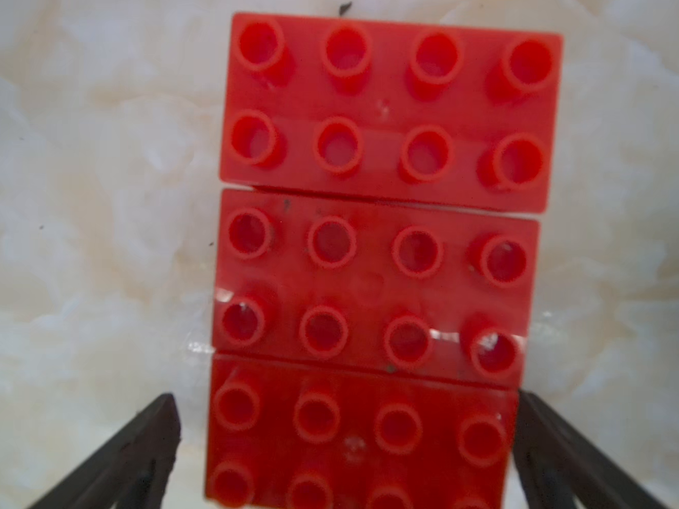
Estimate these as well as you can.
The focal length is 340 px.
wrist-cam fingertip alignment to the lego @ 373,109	0.2 inches to the right, then 3.0 inches up.
